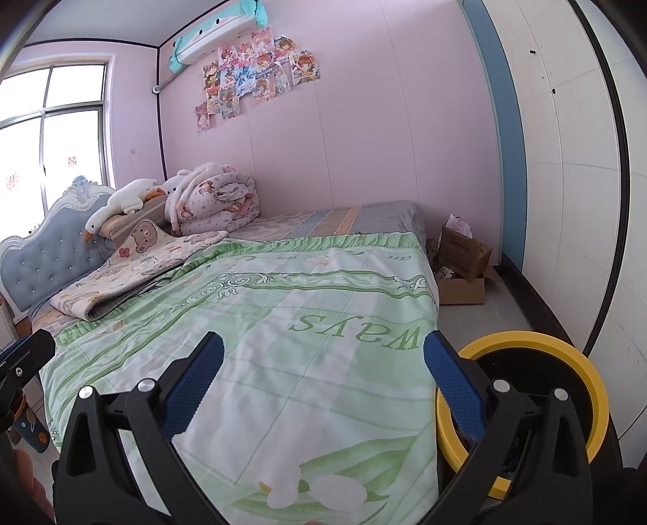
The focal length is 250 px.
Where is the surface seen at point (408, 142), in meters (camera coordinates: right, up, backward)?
(0.542, 0.784, -1.425)

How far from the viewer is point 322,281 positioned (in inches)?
23.44

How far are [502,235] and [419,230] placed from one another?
0.85 meters

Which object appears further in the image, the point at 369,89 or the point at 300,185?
the point at 300,185

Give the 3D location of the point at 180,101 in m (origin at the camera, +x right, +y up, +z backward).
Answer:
(-1.459, 1.619, -1.780)

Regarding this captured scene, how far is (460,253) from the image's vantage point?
129.0cm

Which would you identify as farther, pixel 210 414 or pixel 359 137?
pixel 359 137

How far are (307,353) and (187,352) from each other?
0.23 metres

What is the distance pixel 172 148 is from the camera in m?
2.02

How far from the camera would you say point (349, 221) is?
1277 millimetres

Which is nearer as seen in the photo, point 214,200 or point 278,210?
point 214,200

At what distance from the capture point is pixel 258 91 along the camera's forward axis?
156.3 cm

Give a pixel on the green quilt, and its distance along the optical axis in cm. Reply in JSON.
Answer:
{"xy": [283, 323], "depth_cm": 44.3}

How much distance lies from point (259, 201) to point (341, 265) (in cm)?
148.8

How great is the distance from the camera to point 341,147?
1578 mm

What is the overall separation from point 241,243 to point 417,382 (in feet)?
3.32

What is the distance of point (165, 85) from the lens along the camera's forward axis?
5.706ft

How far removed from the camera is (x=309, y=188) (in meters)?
1.77
